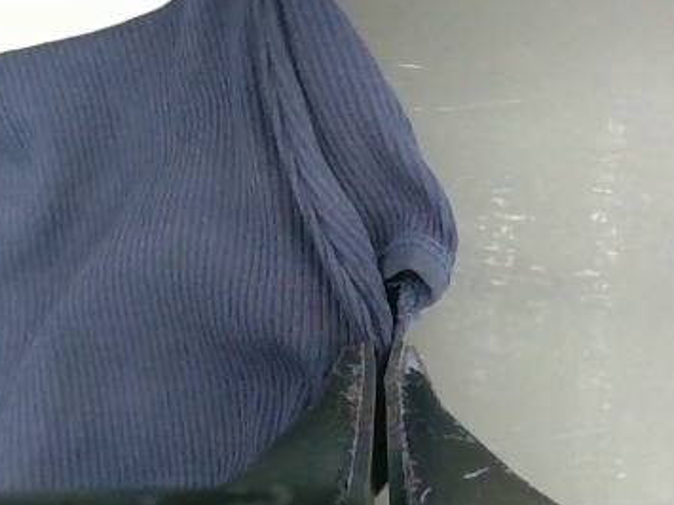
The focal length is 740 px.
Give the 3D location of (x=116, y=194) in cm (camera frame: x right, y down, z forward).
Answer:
(-5.3, -1.4, 18.4)

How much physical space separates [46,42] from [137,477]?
0.109 metres

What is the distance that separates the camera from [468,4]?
199mm

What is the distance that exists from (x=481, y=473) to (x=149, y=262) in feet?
0.363

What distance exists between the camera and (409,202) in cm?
16.1

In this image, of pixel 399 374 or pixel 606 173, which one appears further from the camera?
pixel 606 173

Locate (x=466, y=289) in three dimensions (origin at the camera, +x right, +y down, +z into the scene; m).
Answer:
(0.032, 0.009, 0.181)

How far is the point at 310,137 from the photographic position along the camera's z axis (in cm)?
16.7

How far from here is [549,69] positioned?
0.193m

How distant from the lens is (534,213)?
0.184 m

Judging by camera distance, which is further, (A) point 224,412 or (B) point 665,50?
(B) point 665,50

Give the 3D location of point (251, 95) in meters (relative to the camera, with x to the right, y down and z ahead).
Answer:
(-0.020, -0.037, 0.179)

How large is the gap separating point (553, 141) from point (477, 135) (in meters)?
0.019

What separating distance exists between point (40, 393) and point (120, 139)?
64 mm

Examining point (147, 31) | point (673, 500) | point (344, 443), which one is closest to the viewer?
point (344, 443)

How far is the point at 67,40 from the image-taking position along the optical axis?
0.190 m

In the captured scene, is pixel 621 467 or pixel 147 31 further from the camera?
pixel 147 31

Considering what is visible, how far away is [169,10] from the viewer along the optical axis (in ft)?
0.621

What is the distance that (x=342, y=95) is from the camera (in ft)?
0.543

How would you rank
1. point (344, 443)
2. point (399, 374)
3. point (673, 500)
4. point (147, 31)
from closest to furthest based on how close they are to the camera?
1. point (344, 443)
2. point (399, 374)
3. point (673, 500)
4. point (147, 31)

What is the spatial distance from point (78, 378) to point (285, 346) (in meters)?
0.049

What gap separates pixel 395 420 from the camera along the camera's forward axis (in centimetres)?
10.2

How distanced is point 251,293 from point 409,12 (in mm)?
89
